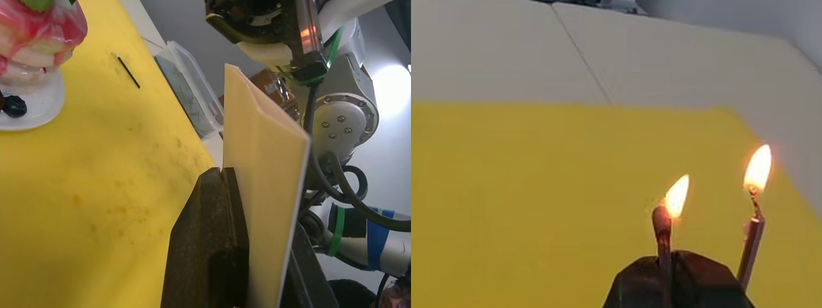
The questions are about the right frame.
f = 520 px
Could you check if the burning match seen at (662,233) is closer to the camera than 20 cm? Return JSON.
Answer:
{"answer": true}
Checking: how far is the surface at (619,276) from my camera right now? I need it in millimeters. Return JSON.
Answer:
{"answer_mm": 80}
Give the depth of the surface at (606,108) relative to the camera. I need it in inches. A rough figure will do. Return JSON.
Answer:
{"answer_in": 17}
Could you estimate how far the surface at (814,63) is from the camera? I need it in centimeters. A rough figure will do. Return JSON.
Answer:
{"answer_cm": 77}
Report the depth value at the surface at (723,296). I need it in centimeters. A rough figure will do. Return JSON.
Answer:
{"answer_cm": 7}
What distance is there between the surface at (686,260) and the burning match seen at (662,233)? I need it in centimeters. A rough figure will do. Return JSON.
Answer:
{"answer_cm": 2}
